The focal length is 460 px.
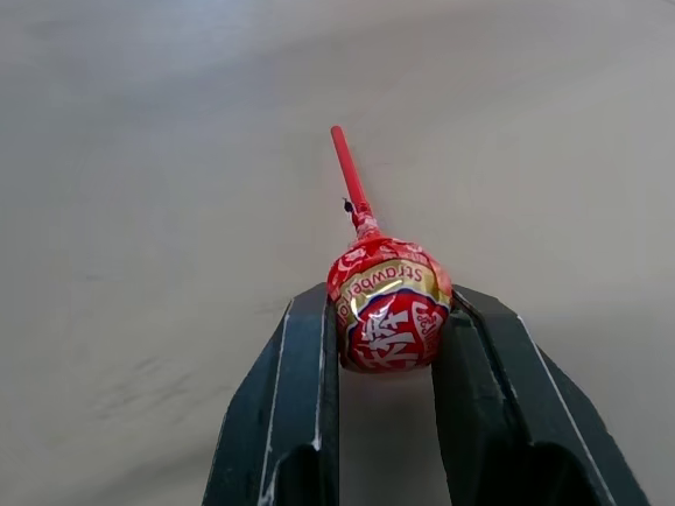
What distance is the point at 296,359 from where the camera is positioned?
0.067 meters

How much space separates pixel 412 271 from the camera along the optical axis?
0.082 meters

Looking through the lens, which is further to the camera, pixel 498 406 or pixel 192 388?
pixel 192 388

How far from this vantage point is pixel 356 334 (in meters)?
0.081

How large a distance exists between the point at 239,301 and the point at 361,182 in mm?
51

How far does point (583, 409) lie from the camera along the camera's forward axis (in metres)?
0.060

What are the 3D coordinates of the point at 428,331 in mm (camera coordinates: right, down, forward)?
(16, 14, 80)

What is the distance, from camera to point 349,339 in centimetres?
8.2

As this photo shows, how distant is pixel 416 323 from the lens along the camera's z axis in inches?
3.13

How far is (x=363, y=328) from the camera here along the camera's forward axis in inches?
3.17

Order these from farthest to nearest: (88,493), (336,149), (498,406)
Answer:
(336,149) → (88,493) → (498,406)

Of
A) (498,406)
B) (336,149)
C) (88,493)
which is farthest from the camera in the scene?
(336,149)

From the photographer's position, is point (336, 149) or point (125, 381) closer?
point (125, 381)

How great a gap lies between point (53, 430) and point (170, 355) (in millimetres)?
27

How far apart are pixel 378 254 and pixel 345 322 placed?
14mm

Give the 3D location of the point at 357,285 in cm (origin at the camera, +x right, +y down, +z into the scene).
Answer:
(0.4, 0.6, 8.3)

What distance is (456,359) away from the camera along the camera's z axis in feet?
0.234

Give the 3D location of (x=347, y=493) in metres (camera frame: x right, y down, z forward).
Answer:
(0.002, 0.039, 0.073)

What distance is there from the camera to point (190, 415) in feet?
0.310

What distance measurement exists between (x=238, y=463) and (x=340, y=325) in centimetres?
3.2

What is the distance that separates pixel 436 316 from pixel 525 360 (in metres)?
0.018

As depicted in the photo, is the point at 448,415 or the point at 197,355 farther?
the point at 197,355

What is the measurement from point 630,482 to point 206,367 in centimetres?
8.0
